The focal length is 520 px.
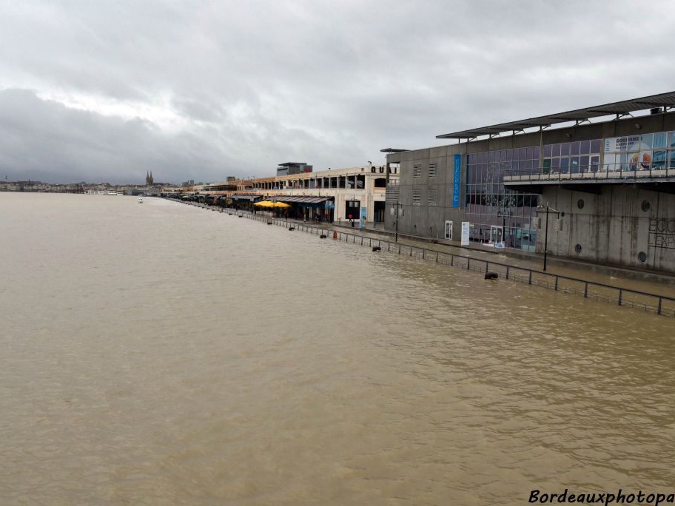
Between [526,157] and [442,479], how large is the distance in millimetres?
39480

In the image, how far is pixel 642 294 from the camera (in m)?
23.6

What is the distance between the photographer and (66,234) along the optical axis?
6314 cm

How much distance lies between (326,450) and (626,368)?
1022 cm

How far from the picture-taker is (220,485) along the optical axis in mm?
9053

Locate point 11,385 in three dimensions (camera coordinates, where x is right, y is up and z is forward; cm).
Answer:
(-834, -340, 1335)

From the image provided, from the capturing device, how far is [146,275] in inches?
1229

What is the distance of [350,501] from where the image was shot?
8.70 m

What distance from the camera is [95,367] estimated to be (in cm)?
1485

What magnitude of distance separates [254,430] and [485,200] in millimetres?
42254

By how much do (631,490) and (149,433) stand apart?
9.34 m

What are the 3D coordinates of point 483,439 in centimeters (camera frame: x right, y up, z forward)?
(306, -391, 1077)

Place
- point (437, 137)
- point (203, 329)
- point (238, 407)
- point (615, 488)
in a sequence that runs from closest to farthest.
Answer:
point (615, 488)
point (238, 407)
point (203, 329)
point (437, 137)

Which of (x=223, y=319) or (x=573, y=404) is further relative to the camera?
(x=223, y=319)

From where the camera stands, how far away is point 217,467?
9634 mm

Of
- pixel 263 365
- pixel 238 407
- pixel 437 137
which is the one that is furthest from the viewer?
pixel 437 137

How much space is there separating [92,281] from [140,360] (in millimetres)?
15559

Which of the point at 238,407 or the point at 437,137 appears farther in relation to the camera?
the point at 437,137

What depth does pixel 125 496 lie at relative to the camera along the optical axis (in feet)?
28.6

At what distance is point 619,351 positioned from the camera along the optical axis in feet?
55.9

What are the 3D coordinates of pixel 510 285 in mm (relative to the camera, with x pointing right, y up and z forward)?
(9898, -1846, 29454)

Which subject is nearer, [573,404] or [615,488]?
[615,488]

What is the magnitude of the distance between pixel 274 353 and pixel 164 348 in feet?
11.8
